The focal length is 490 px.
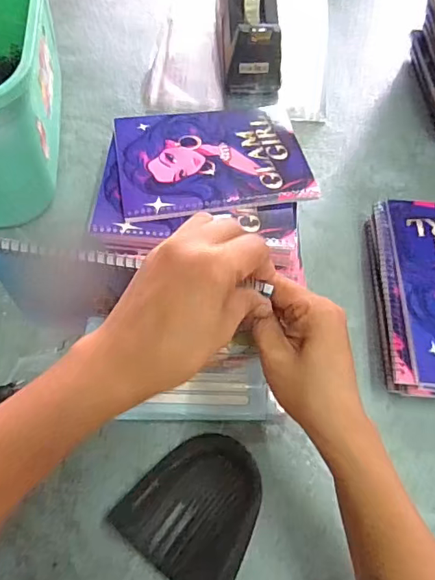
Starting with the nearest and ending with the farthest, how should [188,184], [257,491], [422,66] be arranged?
[257,491] → [188,184] → [422,66]

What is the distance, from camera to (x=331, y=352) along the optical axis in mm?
296

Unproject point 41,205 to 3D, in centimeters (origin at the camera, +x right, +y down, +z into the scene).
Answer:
(-19.8, -9.6, 53.2)

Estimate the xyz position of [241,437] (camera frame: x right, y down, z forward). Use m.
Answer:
(0.020, 0.126, 0.442)

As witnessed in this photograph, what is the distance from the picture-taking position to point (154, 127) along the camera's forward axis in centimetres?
53.5

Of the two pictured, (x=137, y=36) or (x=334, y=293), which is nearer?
(x=334, y=293)

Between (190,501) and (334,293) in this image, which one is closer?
(190,501)

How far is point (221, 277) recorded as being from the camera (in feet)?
0.81

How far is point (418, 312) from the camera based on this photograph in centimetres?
46.3

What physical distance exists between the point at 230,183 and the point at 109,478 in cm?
29.6

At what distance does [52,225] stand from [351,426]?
1.249 feet

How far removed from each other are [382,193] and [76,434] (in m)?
0.47

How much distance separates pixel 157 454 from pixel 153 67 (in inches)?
20.74

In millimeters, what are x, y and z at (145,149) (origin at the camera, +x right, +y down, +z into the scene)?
(-78, -153, 514)

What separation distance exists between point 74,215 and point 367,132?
1.274 feet

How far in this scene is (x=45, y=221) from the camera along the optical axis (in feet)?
1.76

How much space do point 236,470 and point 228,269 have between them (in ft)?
0.74

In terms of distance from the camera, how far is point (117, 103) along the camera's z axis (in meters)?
0.64

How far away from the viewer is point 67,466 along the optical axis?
0.42 meters

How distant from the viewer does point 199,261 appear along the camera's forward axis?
0.800ft

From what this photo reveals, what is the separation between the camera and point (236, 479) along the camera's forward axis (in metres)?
0.41

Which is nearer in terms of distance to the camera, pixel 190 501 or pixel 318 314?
pixel 318 314

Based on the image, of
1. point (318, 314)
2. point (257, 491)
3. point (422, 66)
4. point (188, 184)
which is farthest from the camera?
point (422, 66)
